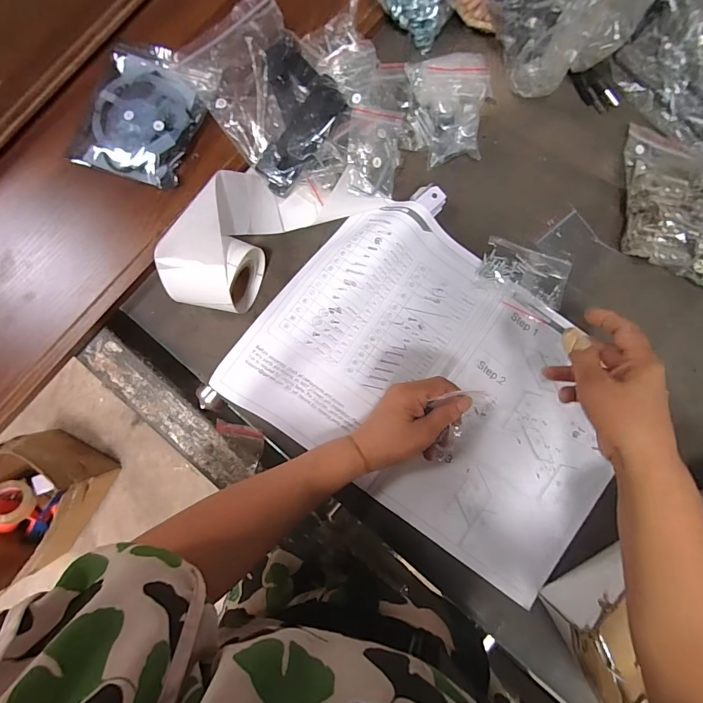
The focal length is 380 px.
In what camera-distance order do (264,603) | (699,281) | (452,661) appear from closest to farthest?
(452,661), (264,603), (699,281)

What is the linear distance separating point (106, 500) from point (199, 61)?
1.337 meters

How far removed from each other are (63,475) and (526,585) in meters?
1.176

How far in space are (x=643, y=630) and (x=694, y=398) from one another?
0.289 metres

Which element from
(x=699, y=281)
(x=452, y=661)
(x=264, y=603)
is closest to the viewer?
(x=452, y=661)

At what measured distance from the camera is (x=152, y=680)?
163 mm

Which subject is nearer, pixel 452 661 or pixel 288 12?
pixel 452 661

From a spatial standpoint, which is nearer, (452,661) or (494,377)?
(452,661)

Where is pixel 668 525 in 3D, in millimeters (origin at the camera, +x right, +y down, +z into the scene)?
(218, 119, 261)

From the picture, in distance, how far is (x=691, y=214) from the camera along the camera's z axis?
403mm

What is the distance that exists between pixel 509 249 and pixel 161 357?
41.1 cm

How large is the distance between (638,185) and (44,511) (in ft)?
5.551

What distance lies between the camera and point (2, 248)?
1.338 ft

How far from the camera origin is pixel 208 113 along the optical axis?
1.339 ft

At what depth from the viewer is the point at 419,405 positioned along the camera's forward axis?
1.159 ft

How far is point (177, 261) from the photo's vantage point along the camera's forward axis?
353 mm

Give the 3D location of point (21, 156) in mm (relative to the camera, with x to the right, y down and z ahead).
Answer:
(-362, -214, 416)

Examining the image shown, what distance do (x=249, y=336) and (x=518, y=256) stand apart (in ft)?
1.010

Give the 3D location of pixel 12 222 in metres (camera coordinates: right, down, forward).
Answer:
(-0.367, -0.140, 0.411)

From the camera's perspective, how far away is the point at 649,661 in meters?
0.256

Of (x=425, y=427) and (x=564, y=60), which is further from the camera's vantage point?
(x=564, y=60)

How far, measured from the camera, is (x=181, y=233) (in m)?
0.359

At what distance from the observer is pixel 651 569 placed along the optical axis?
0.265m
